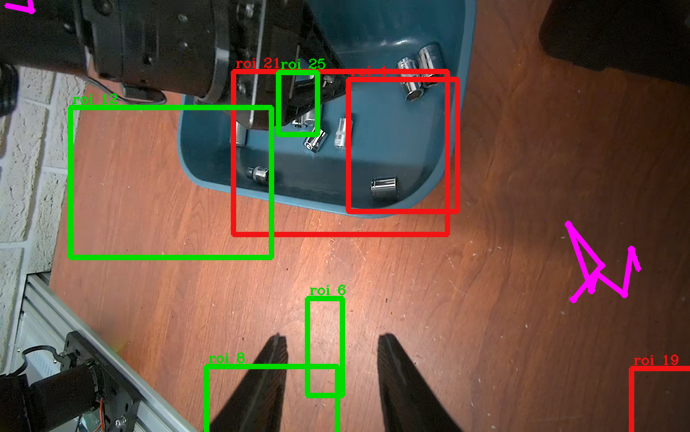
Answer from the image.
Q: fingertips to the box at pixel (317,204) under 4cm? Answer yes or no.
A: No
